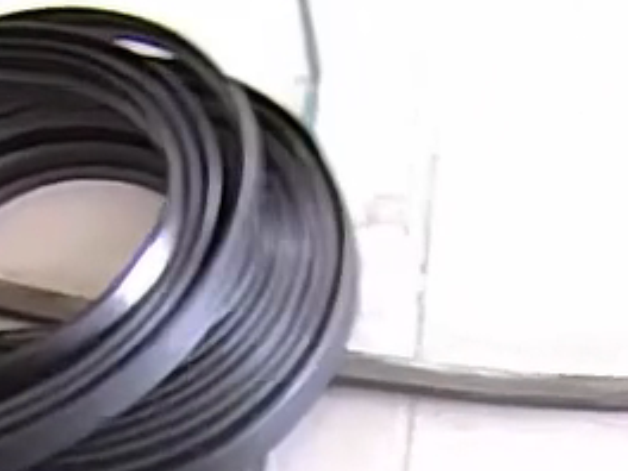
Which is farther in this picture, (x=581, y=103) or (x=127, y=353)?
(x=581, y=103)

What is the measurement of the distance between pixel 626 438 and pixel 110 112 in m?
0.500

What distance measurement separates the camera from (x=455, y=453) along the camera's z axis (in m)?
1.003

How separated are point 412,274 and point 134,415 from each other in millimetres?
268

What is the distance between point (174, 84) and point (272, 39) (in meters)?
0.156

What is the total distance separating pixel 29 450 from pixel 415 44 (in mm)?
538

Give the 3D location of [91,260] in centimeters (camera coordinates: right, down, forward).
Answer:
(-19.3, 2.2, 119.1)

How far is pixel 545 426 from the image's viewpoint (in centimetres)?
102.5

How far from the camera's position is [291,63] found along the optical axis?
47.92 inches

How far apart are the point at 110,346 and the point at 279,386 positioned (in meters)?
0.126

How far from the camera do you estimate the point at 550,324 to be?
107.7 cm

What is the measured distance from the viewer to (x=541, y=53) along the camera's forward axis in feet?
4.082

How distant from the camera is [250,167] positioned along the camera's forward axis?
3.501 ft

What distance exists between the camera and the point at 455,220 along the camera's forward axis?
112.5 centimetres

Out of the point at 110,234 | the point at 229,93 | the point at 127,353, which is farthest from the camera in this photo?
the point at 110,234

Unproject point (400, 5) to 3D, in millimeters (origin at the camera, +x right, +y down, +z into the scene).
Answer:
(78, -206, 1256)

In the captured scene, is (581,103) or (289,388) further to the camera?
(581,103)

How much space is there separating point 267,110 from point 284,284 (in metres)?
0.180

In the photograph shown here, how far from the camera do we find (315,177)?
43.61 inches

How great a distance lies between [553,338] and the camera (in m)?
1.068

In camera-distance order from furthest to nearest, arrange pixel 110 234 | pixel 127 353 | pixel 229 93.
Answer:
pixel 110 234 → pixel 229 93 → pixel 127 353

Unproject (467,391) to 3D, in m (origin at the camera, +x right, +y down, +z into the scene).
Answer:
(0.116, 0.118, 1.036)

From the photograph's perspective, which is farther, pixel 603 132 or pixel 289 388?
pixel 603 132
